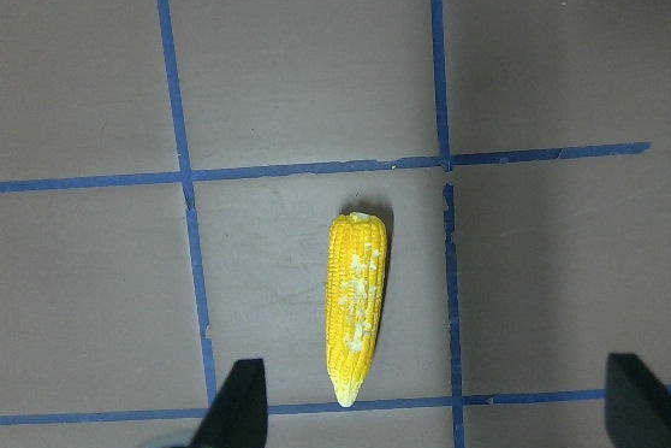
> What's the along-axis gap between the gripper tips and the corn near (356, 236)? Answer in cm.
31.8
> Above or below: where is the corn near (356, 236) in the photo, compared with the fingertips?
above
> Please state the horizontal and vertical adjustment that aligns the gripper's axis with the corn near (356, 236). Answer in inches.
left 1.6, then down 1.3
